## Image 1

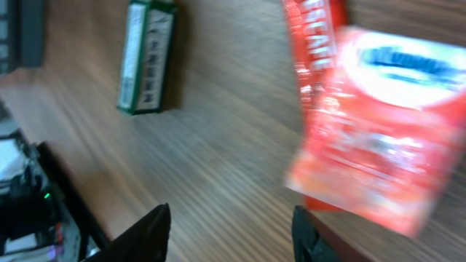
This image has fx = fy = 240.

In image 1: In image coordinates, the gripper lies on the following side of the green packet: right.
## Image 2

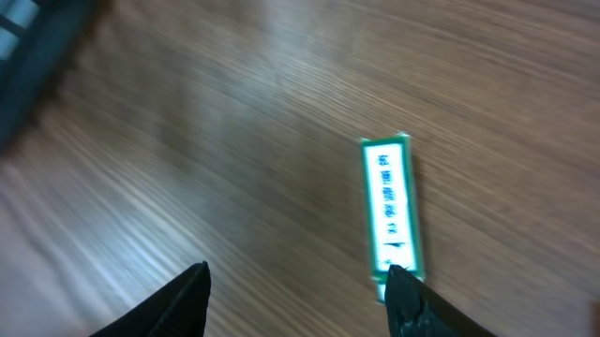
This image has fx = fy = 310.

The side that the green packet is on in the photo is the right.
